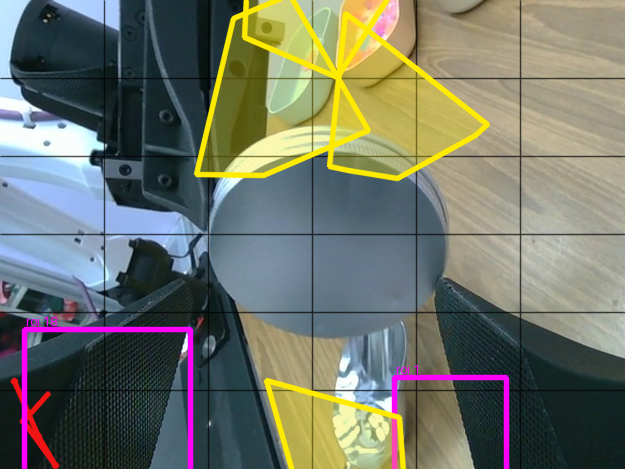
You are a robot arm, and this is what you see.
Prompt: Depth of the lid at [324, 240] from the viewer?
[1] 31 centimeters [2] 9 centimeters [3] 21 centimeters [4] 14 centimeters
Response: 4

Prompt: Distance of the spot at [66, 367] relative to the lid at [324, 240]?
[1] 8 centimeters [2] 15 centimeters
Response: 1

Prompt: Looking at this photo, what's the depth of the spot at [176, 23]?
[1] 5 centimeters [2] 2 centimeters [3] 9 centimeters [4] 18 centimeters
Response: 4

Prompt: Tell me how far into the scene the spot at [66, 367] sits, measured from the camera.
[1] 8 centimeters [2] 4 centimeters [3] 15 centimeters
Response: 1

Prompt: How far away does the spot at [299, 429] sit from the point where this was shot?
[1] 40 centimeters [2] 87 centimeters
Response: 1

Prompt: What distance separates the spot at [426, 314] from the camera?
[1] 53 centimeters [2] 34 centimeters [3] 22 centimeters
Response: 2

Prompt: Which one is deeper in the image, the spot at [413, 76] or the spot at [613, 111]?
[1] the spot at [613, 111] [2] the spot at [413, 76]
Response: 2

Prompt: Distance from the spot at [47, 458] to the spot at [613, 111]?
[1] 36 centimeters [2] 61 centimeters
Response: 1

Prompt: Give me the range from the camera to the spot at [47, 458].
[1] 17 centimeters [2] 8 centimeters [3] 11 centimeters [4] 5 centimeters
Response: 2

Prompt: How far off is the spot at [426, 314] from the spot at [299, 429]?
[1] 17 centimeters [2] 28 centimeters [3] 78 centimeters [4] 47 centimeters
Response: 1

